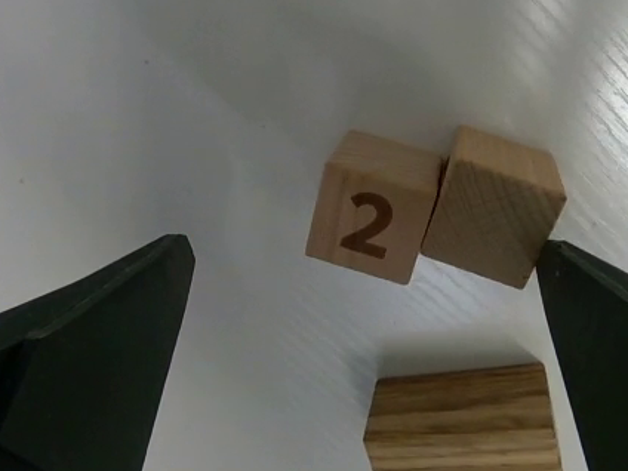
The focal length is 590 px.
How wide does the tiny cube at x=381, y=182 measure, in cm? 3.0 centimeters
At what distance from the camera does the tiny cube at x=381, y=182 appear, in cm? 15.3 centimeters
